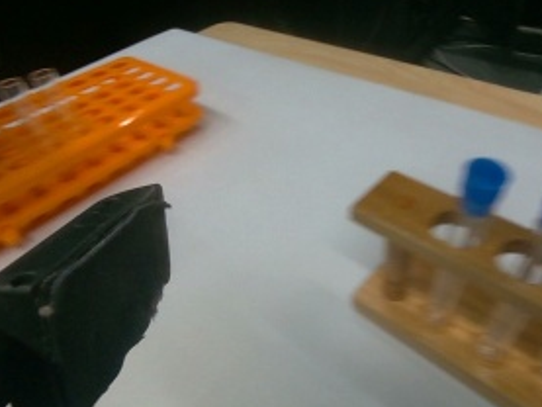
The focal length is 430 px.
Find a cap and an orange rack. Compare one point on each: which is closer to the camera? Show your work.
Cap: pixel (486, 173), depth ~ 15.4 cm
Orange rack: pixel (10, 165), depth ~ 30.7 cm
Depths: 15.4 < 30.7
Closer: cap
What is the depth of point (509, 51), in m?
1.613
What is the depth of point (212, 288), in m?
0.270
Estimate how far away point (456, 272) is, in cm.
17.1
